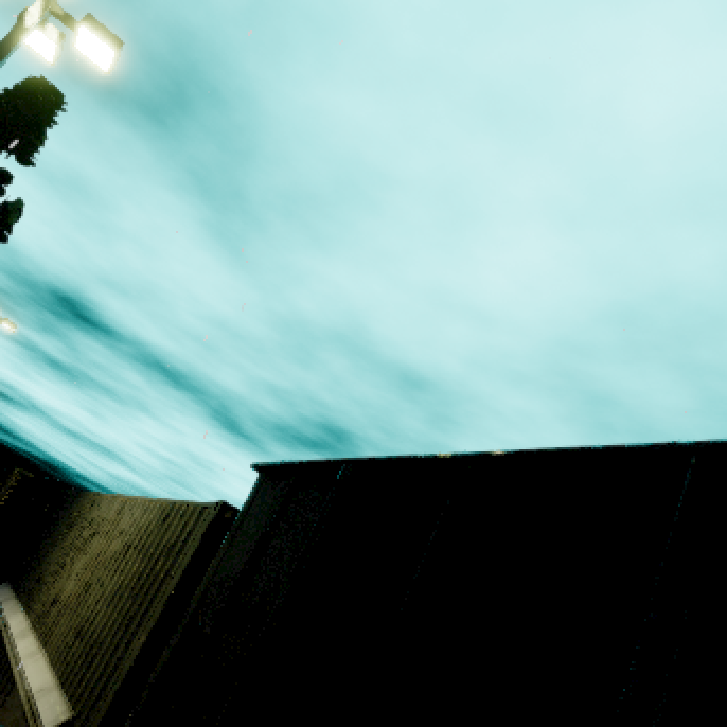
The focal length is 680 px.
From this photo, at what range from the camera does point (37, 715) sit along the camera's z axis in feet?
21.5

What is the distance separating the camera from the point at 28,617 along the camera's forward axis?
10.7 metres

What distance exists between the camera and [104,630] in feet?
23.7

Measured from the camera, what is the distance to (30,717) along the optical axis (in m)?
6.67

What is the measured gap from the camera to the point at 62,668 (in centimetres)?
752
